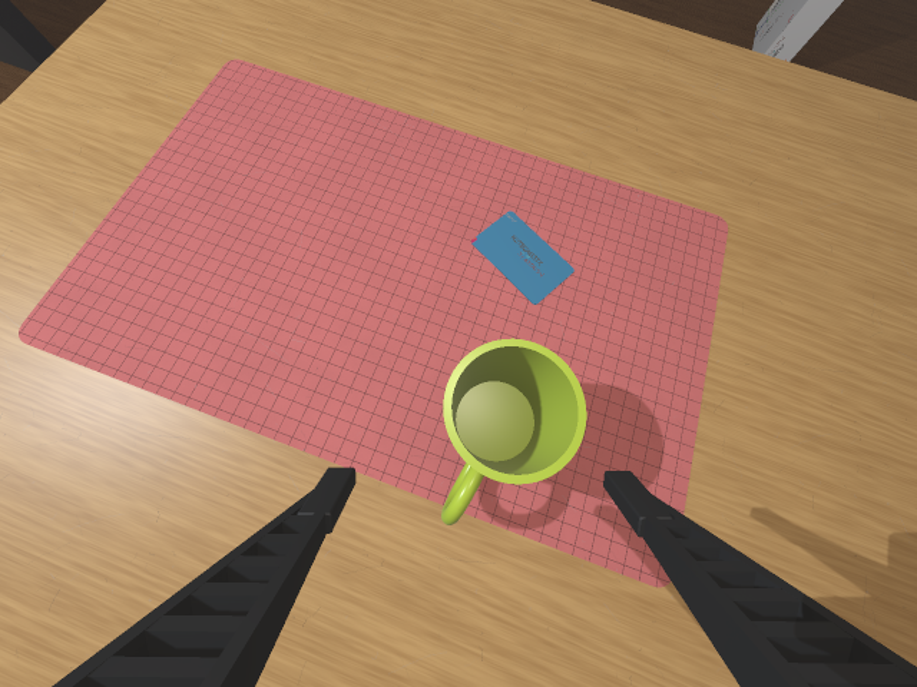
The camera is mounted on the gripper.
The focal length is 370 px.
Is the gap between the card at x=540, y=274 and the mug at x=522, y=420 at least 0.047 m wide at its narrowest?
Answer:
yes
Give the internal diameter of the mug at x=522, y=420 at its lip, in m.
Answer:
0.075 m
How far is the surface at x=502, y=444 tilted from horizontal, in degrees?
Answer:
0 deg
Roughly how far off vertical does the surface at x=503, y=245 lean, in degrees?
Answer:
90 deg
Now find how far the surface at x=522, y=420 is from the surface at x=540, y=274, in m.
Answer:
0.134 m
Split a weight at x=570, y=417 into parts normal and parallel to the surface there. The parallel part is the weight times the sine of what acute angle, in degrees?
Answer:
86 deg
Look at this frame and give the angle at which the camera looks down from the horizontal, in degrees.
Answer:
73 deg
